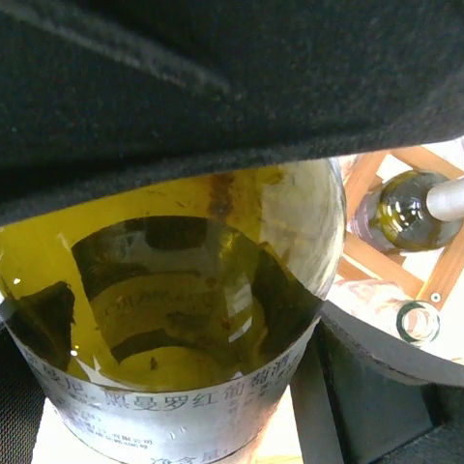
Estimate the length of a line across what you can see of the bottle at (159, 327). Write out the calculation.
Real size ≈ 5.5 cm
Opposite edges: (20, 349), (319, 304)
Size in the image = √((319 − 20)² + (349 − 304)²) = 302 px
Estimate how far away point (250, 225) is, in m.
0.066
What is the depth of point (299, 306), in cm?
7.4
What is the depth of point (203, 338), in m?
0.068
